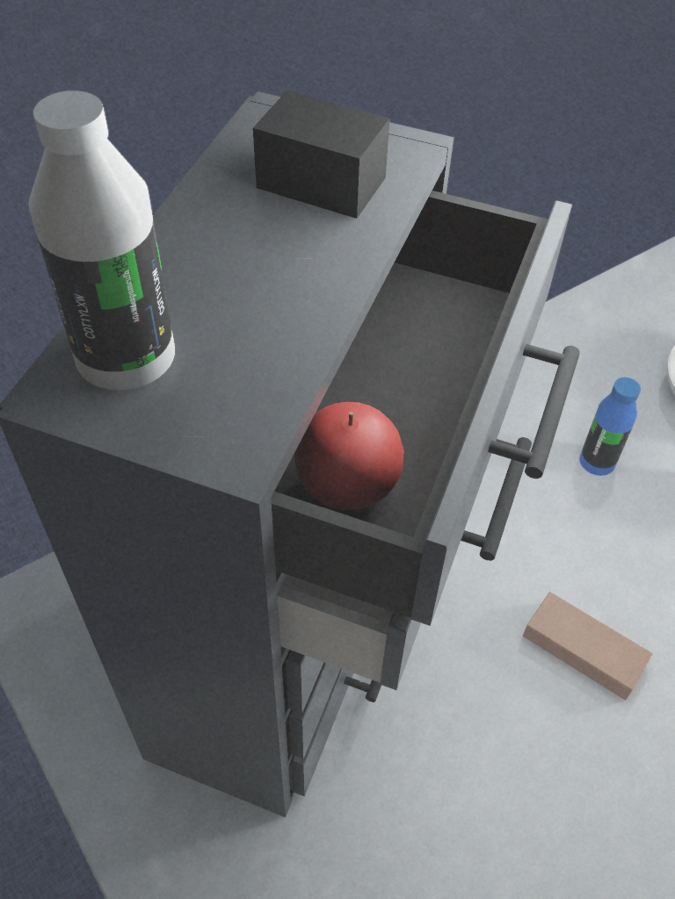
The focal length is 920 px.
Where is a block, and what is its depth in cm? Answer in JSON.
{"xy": [321, 153], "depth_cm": 57.8}
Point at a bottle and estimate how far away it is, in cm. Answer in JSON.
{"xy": [611, 427], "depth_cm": 107.4}
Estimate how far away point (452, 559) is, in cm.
54.6
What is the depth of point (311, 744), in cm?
82.7
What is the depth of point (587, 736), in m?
0.94
